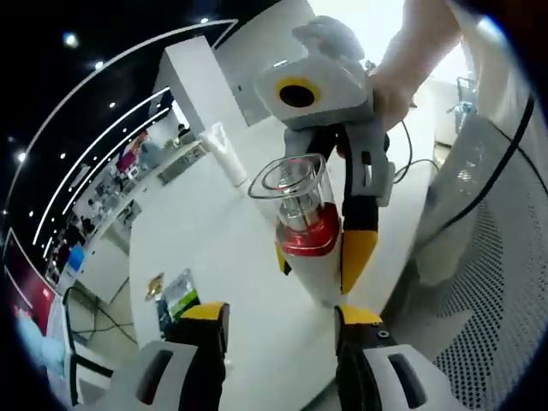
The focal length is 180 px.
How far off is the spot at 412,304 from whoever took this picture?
Somewhere near 14.7 centimetres.

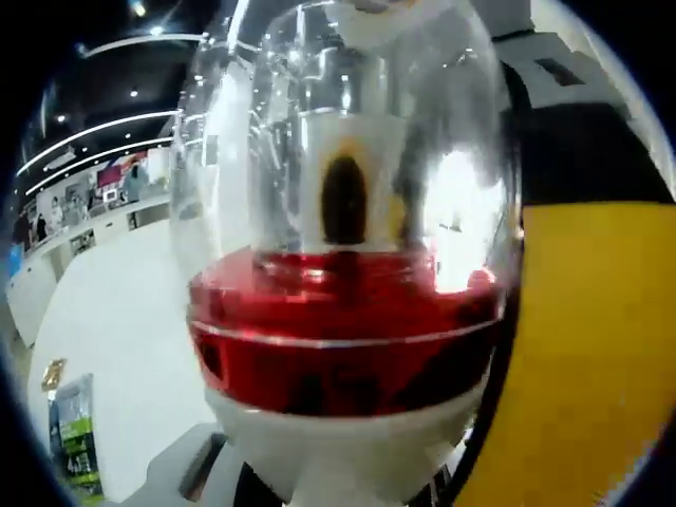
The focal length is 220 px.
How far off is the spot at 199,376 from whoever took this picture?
Somewhere near 15.8 centimetres.

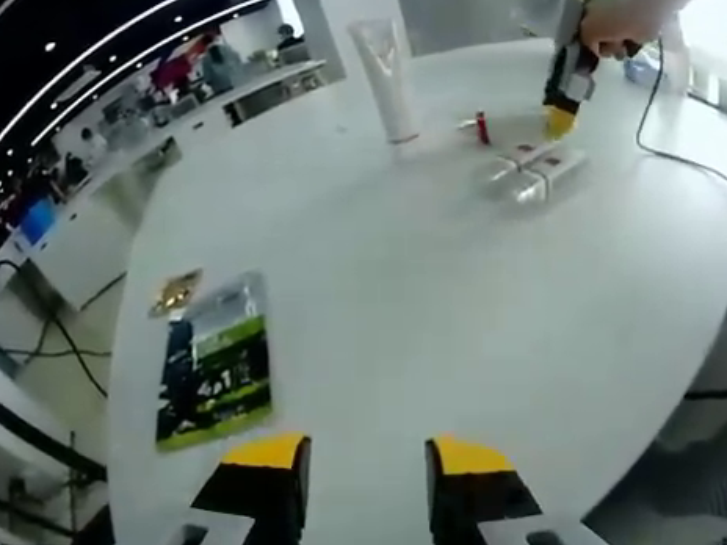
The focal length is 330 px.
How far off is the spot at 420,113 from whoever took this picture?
Somewhere near 53.0 centimetres.

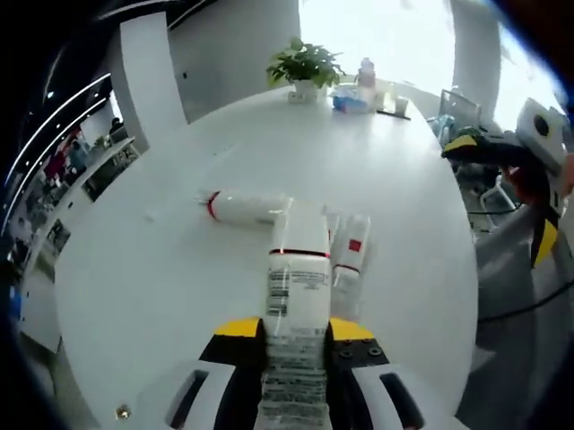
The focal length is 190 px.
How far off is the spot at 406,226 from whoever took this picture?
Somewhere near 25.7 centimetres.

